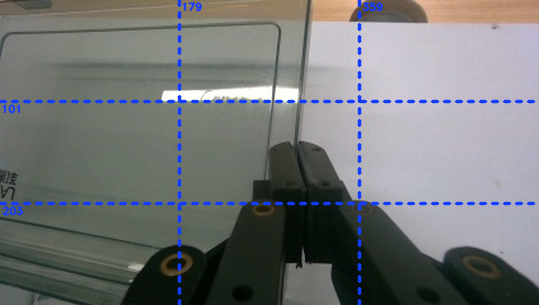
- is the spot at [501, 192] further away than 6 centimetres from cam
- yep
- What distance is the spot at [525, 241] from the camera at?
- around 12.3 centimetres
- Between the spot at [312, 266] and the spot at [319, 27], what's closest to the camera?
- the spot at [312, 266]
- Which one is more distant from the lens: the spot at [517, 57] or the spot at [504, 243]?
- the spot at [517, 57]
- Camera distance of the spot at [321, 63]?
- around 16.8 centimetres
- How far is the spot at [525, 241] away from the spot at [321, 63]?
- around 13.4 centimetres
